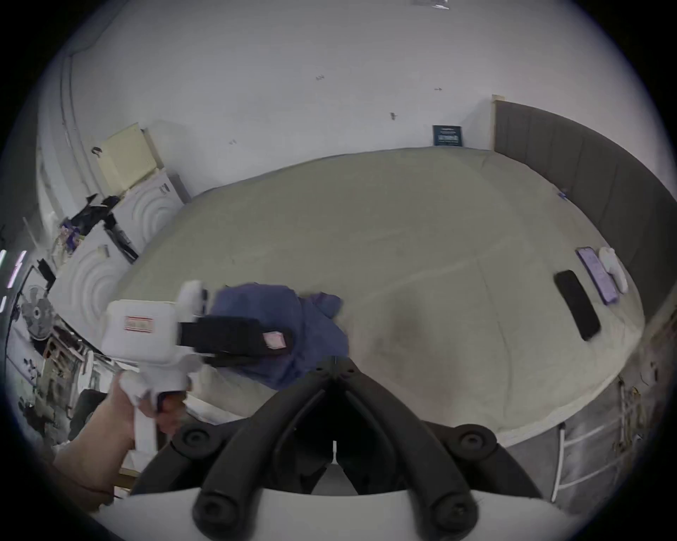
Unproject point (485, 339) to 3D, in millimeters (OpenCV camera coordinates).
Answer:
(206, 97, 223)

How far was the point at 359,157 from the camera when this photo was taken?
874mm

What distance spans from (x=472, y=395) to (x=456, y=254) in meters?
0.247

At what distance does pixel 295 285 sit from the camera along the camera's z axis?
1.209 feet

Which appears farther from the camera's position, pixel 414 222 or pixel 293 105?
pixel 293 105

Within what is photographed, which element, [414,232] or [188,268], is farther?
[188,268]

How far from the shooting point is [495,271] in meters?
0.287

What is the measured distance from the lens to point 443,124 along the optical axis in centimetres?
80.6

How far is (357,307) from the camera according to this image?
1.016 feet

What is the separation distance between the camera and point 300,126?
91.4 centimetres

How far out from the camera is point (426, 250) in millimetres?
358

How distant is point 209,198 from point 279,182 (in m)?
0.539

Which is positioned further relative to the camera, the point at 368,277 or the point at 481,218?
the point at 481,218

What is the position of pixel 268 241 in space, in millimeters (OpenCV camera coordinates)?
(-180, -77, 492)

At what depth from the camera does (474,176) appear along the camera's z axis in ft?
1.742

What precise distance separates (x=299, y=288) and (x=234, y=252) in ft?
0.870

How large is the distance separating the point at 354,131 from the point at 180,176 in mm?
1366

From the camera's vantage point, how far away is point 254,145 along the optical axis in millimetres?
1000

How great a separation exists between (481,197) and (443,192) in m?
0.111

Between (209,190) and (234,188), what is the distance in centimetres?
38.4

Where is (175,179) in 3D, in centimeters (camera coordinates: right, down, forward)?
(-132.9, -74.9, 116.0)

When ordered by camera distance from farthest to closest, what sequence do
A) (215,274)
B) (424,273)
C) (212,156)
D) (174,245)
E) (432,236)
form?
1. (212,156)
2. (174,245)
3. (215,274)
4. (432,236)
5. (424,273)

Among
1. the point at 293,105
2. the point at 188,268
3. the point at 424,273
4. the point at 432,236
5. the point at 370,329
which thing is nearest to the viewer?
the point at 370,329
